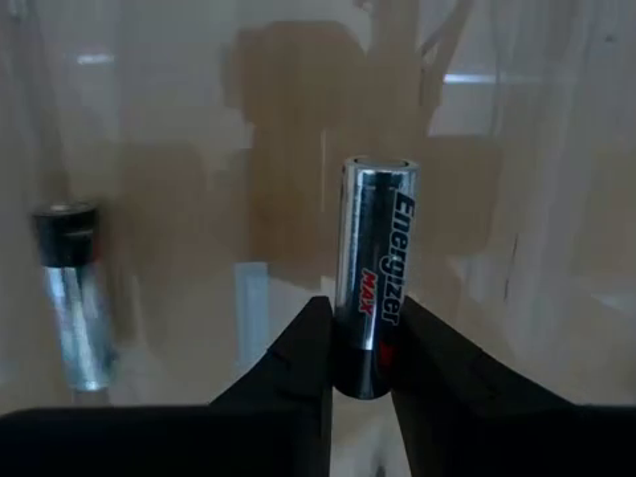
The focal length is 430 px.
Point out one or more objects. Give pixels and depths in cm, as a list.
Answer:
- silvery Energizer battery [375,286]: 8.1 cm

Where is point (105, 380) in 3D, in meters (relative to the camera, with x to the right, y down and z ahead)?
(-0.063, 0.042, 0.126)

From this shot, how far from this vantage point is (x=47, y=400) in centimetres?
13.3

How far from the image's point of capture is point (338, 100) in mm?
117

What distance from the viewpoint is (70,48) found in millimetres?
104

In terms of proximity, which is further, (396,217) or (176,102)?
(176,102)

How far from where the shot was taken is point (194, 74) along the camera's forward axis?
0.110 meters

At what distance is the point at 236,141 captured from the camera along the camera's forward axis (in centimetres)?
11.6

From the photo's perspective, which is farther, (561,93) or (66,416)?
(561,93)

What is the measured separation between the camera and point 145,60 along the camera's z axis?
0.107 metres

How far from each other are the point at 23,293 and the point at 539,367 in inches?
6.86

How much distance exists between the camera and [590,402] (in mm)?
167

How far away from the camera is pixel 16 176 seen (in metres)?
0.111

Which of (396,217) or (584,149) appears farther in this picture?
(584,149)

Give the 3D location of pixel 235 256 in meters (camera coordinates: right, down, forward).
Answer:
(-0.024, 0.005, 0.127)

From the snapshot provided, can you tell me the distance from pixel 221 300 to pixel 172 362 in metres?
0.026

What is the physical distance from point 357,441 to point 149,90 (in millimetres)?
133

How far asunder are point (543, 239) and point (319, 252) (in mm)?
75
